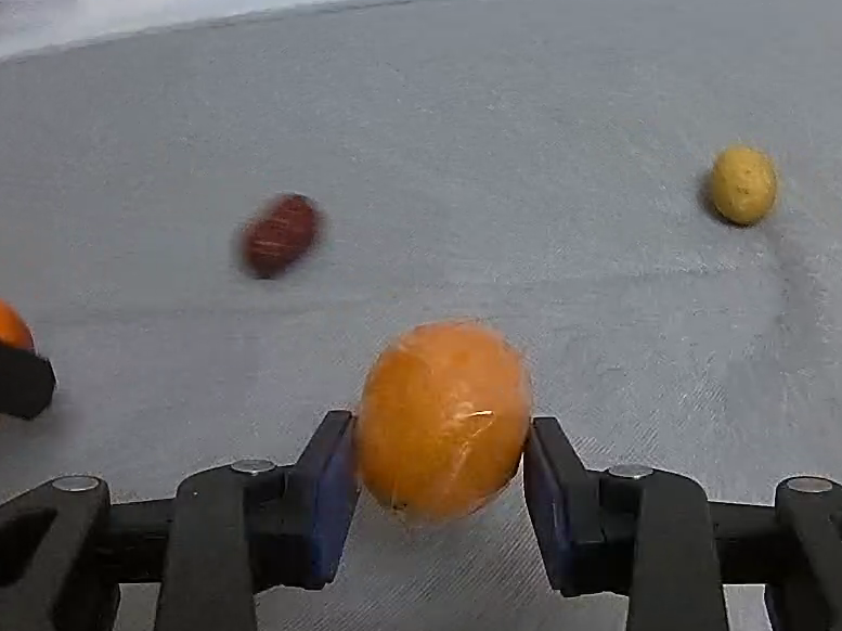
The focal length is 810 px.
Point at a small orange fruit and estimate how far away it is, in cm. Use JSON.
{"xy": [441, 429], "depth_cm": 12.6}
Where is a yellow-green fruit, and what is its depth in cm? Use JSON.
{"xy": [742, 176], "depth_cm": 27.4}
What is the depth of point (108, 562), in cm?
8.2
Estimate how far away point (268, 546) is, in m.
0.09
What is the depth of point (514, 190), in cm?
29.8
